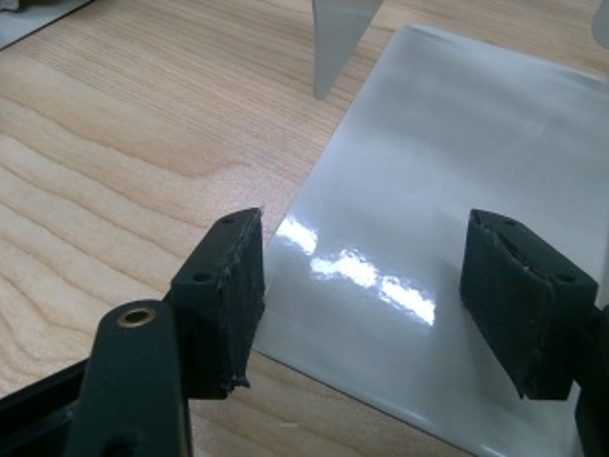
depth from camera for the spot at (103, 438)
44 millimeters
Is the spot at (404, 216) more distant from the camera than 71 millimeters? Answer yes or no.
Yes
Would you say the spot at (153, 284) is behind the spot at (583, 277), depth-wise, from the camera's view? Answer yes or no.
Yes
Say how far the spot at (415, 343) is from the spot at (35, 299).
100 millimeters
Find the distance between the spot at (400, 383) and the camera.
97 millimeters
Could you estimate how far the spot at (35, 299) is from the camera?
113 millimeters
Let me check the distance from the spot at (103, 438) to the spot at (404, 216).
94 millimeters
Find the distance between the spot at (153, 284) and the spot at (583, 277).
99 millimeters
